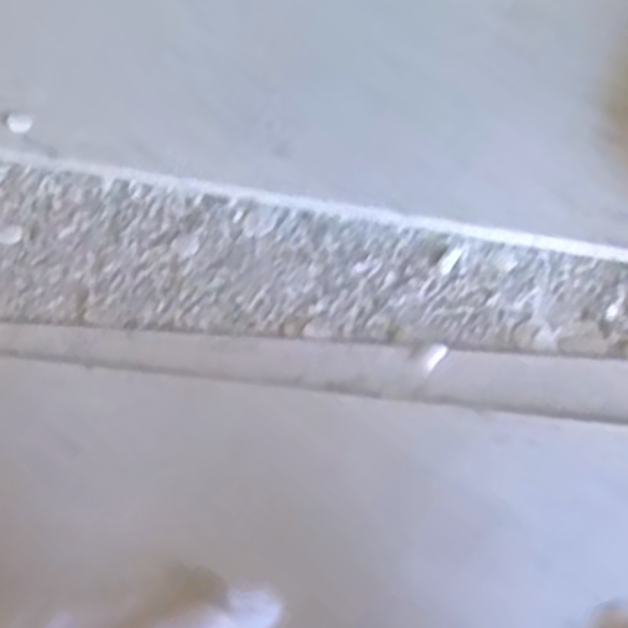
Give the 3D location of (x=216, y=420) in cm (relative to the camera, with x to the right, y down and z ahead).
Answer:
(-4.5, 4.9, 46.6)

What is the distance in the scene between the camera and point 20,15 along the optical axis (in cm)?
61.8

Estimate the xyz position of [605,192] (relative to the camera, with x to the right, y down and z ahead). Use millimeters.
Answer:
(153, -63, 555)

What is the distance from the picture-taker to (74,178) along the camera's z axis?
1.880 feet

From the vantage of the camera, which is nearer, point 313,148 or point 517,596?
point 517,596

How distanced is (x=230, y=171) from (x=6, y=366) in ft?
0.539

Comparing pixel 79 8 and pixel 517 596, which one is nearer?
pixel 517 596

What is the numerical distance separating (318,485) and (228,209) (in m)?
0.179

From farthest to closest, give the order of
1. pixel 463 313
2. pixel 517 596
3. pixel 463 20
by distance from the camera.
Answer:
pixel 463 20, pixel 463 313, pixel 517 596

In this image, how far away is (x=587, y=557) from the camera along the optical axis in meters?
0.438

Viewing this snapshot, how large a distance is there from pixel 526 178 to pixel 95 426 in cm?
26.4

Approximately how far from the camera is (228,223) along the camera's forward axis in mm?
556

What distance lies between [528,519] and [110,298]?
0.240m

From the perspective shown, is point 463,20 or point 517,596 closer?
point 517,596

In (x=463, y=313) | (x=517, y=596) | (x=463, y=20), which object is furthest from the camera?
(x=463, y=20)

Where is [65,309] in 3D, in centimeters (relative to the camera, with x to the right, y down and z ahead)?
(-12.9, -0.2, 53.1)

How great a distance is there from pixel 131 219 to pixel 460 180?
0.178 metres

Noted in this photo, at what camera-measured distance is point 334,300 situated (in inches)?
20.88

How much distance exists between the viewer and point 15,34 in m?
0.612

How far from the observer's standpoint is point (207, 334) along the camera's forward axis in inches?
20.39

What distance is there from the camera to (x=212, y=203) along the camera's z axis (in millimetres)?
563

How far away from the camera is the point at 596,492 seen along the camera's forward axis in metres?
0.450

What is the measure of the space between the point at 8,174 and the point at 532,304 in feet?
0.968
